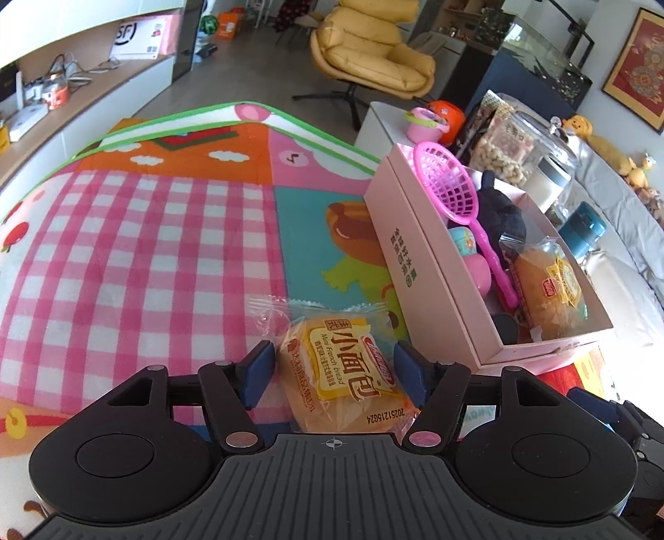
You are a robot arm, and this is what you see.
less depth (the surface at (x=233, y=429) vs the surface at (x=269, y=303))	The surface at (x=233, y=429).
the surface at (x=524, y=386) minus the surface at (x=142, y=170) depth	-140 millimeters.
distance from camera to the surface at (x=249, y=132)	312 millimeters.
